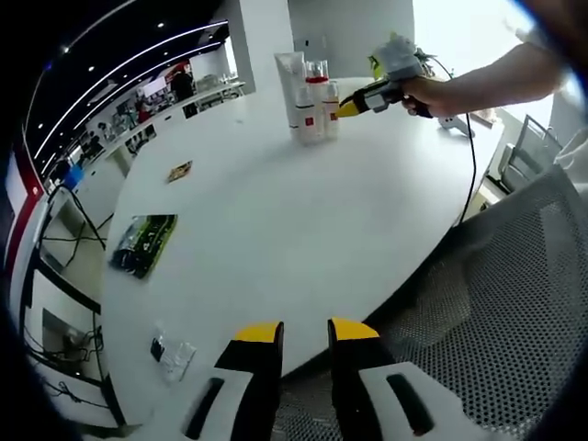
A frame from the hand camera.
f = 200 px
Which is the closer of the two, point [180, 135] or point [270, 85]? Looking at point [180, 135] and point [270, 85], what sits nearer the lens is point [180, 135].
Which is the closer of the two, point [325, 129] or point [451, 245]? Looking at point [325, 129] and point [451, 245], what sits nearer the lens is point [451, 245].
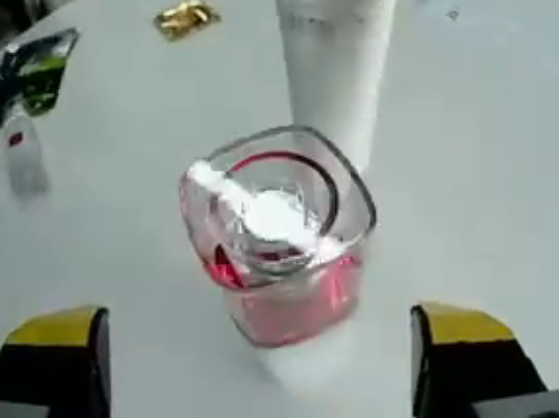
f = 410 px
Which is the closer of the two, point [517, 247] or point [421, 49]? Looking at point [517, 247] and point [421, 49], what sits nearer the lens is point [517, 247].
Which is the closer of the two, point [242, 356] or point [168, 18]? Looking at point [242, 356] and point [168, 18], what sits nearer the lens is point [242, 356].
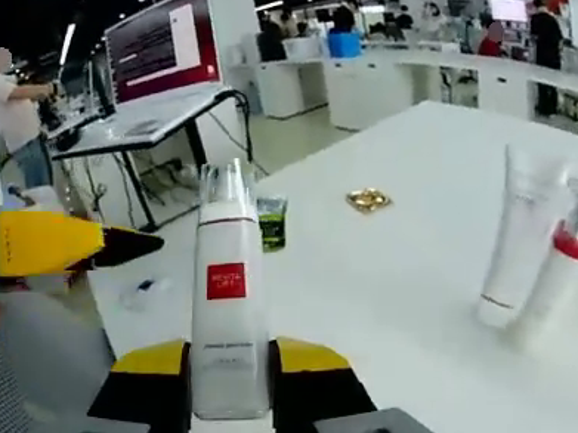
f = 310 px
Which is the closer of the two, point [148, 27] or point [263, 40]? Looking at point [148, 27] and point [263, 40], what sits nearer the lens is point [148, 27].
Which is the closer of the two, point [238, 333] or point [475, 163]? Looking at point [238, 333] and point [475, 163], what sits nearer the lens is point [238, 333].
